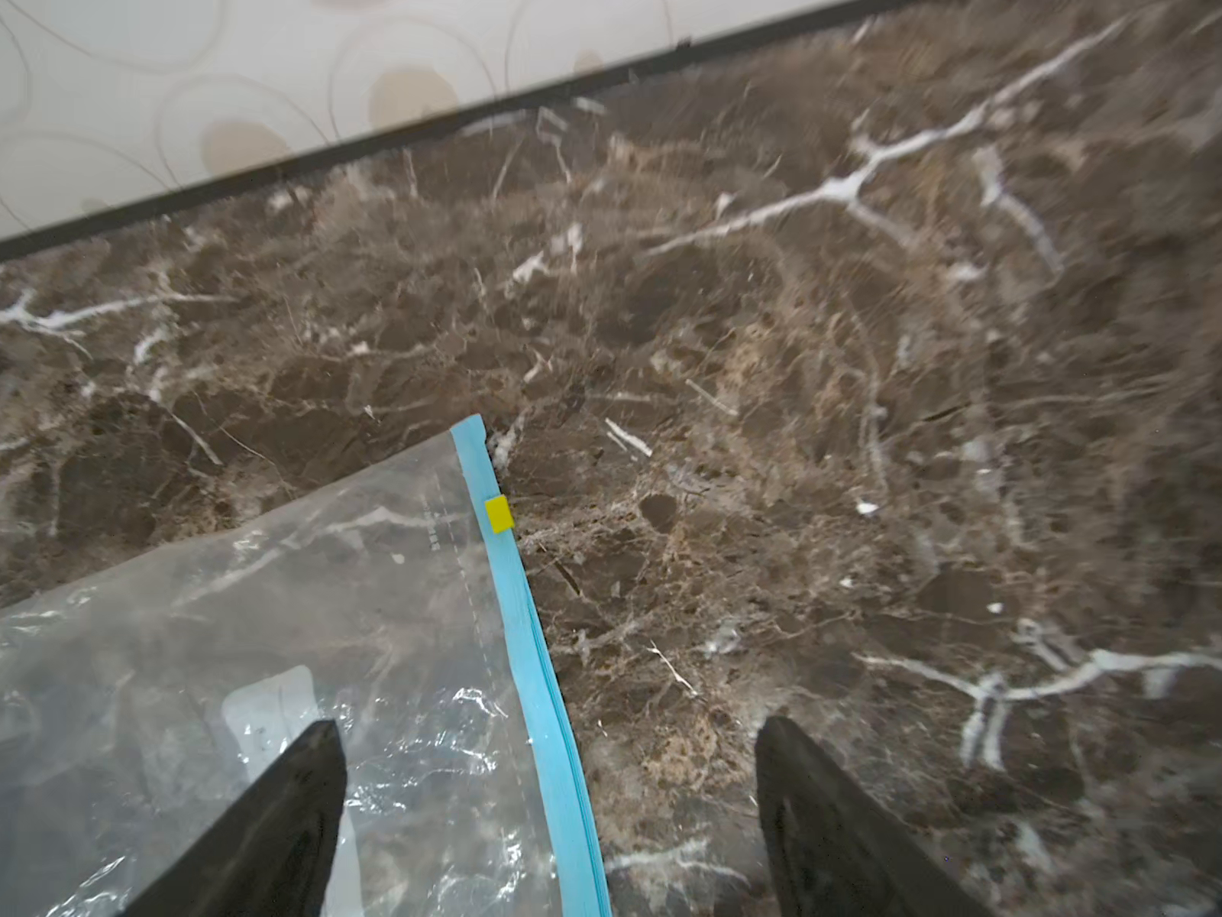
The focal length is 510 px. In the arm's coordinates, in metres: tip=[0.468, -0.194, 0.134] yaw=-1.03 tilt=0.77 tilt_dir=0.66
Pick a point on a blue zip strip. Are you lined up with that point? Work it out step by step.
Blue zip strip: pixel (552, 740)
Spot straight below the gripper: (585, 676)
Gap right in the picture ≈ -0.014 m
Gap up in the picture ≈ -0.021 m
Picture right, in the arm's axes = (cos(yaw), sin(yaw)) = (cos(-1.03), sin(-1.03)) = (0.515, -0.857)
Picture up, in the arm's axes = (-sin(yaw), cos(yaw)) = (0.857, 0.515)
Move = gap right × picture right + gap up × picture up = -0.014 × (0.515, -0.857) + (-0.021) × (0.857, 0.515) = (-0.025, 0.001) m
Target = tip + move = (0.468, -0.194) + (-0.025, 0.001) = (0.443, -0.193) m
Length of the move = √((-0.025)² + 0.001²) = 0.025 m
Lined up (within 0.02 m)? 0.025 ≥ 0.02, so no
